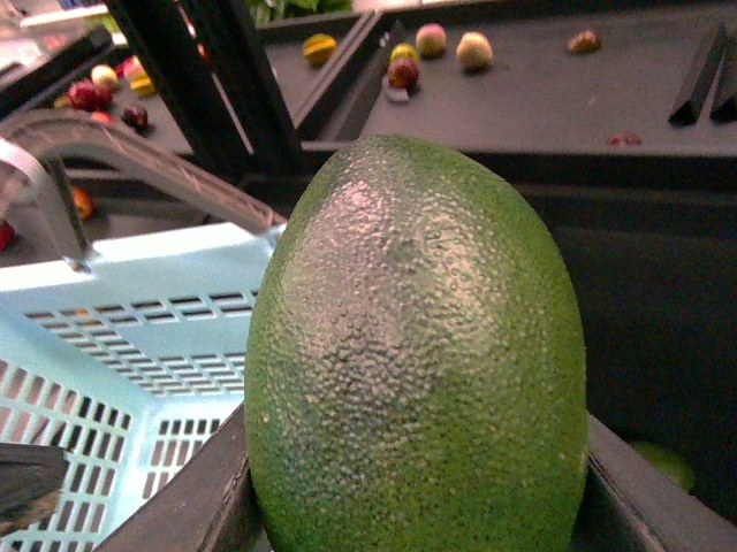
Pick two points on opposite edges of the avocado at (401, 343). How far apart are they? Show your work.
True size ≈ 5.1 cm
Edges: (248, 343), (583, 343)
Size in pixels = 583 − 248 = 335 px
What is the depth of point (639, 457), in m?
0.070
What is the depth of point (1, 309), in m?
0.312
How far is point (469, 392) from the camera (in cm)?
6.1
